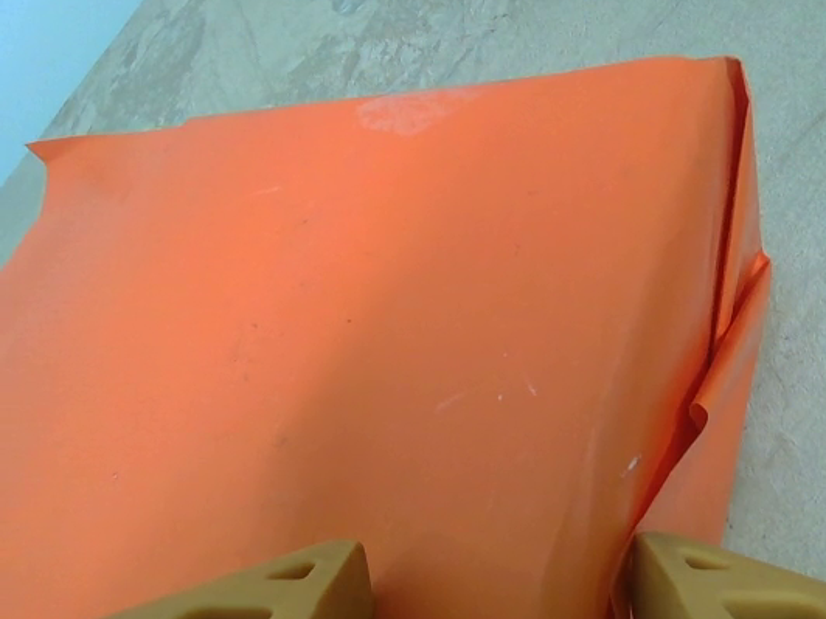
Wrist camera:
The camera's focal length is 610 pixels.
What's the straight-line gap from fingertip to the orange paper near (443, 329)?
0.039 m

